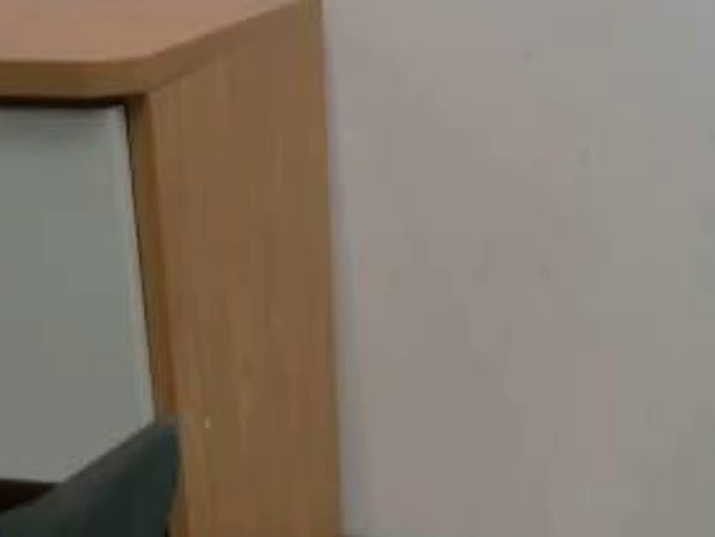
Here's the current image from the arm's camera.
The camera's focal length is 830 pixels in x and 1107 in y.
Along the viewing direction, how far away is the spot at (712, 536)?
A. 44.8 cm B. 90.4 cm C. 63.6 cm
C.
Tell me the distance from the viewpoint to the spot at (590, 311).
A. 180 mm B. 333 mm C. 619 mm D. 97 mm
C.
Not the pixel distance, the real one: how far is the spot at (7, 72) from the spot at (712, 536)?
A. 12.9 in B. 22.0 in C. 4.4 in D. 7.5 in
B.
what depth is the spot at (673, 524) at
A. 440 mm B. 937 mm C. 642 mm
C.
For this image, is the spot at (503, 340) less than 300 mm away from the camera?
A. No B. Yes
A.
